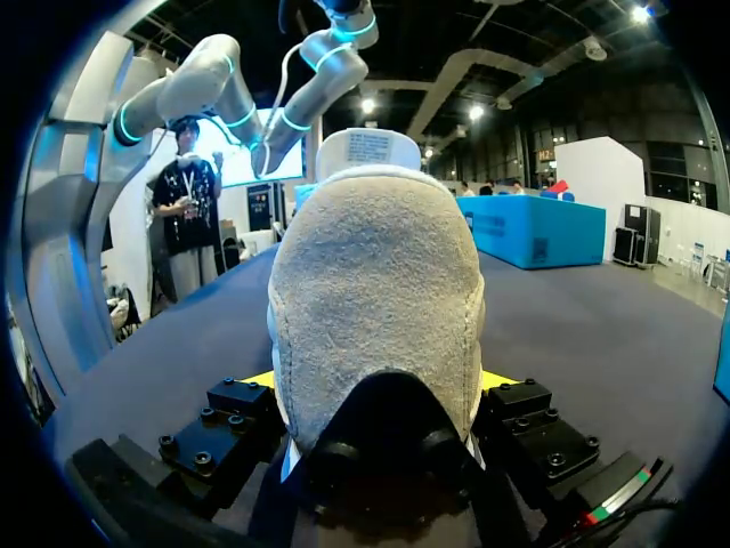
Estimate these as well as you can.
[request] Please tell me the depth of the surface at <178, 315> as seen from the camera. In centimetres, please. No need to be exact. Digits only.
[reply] 26
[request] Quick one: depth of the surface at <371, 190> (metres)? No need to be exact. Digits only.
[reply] 0.06
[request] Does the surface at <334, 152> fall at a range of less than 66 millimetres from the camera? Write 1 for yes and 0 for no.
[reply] 0
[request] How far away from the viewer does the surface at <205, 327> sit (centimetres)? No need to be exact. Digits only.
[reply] 23
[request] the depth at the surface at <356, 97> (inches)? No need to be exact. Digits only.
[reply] 198
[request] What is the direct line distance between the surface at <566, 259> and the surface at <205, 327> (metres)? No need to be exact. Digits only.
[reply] 0.64
